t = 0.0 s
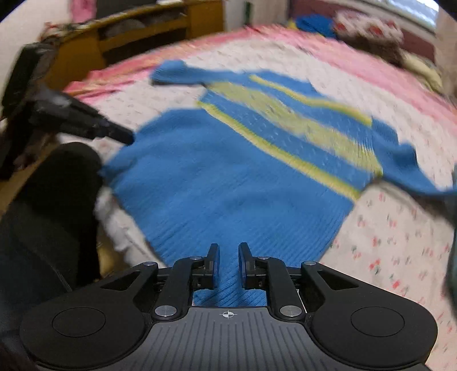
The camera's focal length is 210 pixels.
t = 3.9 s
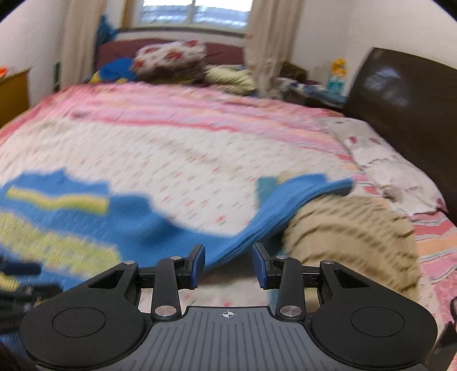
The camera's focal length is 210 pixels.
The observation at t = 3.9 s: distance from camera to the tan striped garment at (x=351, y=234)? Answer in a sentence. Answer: From the lens, the tan striped garment at (x=351, y=234) is about 16.6 cm away.
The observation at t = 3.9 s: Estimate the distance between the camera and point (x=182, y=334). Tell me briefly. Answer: Point (x=182, y=334) is at a depth of 4.7 cm.
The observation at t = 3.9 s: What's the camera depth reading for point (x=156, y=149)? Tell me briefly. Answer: Point (x=156, y=149) lies at roughly 48.5 cm from the camera.
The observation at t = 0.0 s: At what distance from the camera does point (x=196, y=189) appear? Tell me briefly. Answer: The picture puts point (x=196, y=189) at a depth of 26.0 cm.
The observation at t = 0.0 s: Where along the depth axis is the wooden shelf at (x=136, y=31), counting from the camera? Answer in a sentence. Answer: Looking through the camera, the wooden shelf at (x=136, y=31) is about 90.4 cm away.
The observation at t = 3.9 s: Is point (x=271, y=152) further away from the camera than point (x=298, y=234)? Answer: yes
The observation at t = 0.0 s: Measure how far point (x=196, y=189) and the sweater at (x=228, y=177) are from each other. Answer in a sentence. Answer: A string stretched from point (x=196, y=189) to the sweater at (x=228, y=177) would measure 4.4 cm.
